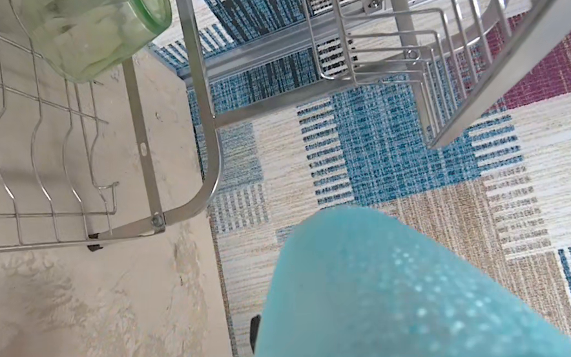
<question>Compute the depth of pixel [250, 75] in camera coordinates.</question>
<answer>About 80.6 cm.</answer>
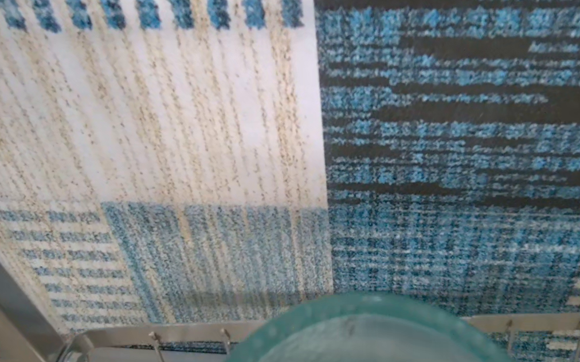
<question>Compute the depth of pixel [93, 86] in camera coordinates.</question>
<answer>About 20.0 cm.</answer>
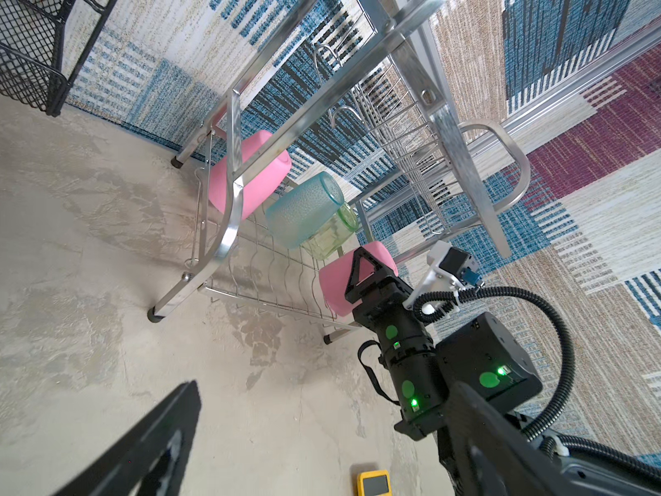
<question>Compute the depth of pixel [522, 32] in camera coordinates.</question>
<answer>About 50.6 cm.</answer>
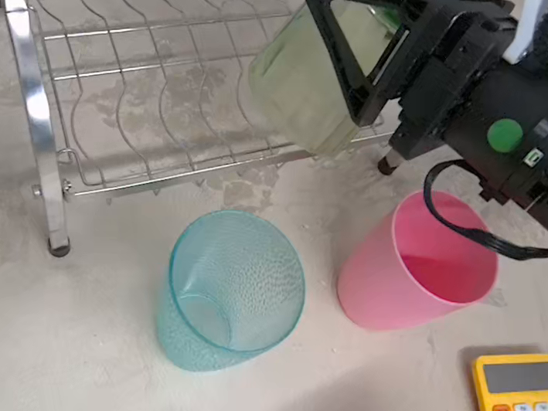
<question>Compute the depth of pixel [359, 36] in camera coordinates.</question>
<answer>About 29.9 cm.</answer>
